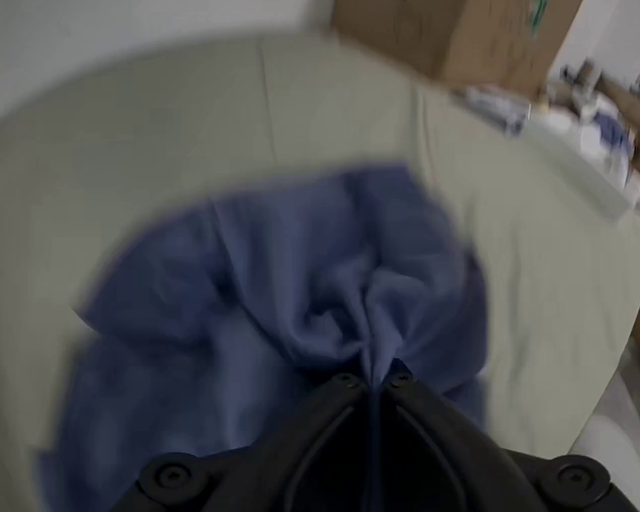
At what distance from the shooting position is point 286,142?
323mm

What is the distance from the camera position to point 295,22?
0.785m

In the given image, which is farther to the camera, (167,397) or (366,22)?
(366,22)

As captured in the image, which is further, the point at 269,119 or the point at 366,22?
the point at 366,22

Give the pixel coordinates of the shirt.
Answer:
(269, 285)

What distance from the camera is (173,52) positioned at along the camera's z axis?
534 mm

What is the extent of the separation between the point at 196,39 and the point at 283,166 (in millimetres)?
675

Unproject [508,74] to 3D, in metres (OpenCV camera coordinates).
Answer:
(0.501, -0.510, 0.564)

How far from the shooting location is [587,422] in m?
0.148

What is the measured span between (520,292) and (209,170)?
1.108 ft

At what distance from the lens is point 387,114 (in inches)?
15.45

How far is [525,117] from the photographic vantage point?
44.5 cm

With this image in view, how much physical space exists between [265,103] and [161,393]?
0.380 meters

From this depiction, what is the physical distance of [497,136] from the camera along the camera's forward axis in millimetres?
409

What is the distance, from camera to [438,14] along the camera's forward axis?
1.433 feet

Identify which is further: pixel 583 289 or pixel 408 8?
pixel 408 8

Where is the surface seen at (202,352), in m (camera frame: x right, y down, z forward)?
(-0.077, 0.062, 0.171)

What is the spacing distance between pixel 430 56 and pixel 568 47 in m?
2.134
